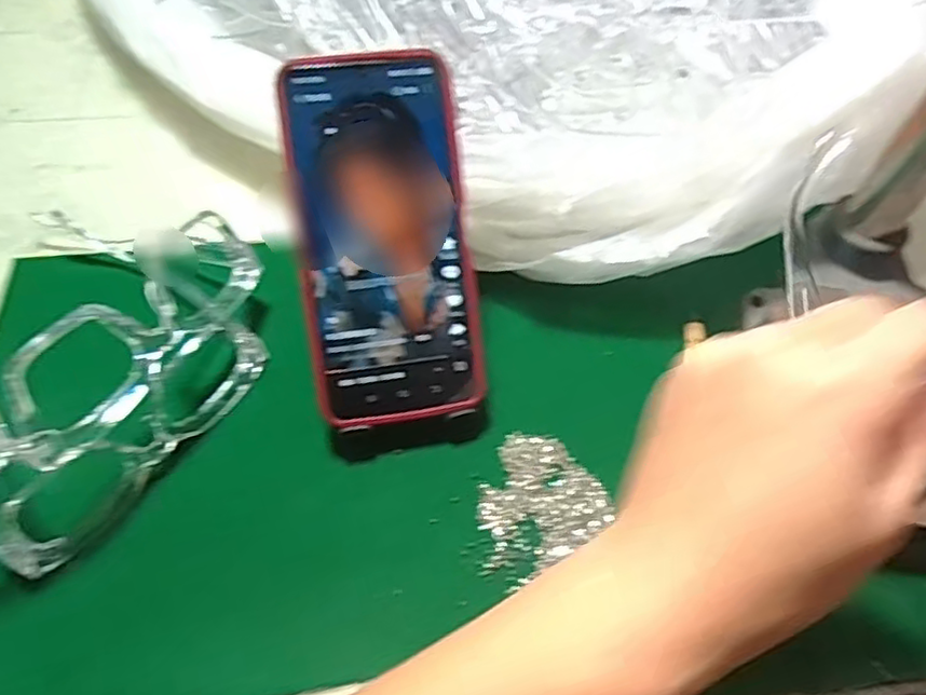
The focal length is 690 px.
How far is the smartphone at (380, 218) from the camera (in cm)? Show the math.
Edges: (359, 53), (407, 422)
Actual size across the line of sight: about 17.5 cm
Apparent size = sqrt((407 - 359)^2 + (422 - 53)^2) = 372 px
Depth = focal length * actual size / apparent size = 690 * 17.5 / 372 = 32.5 cm
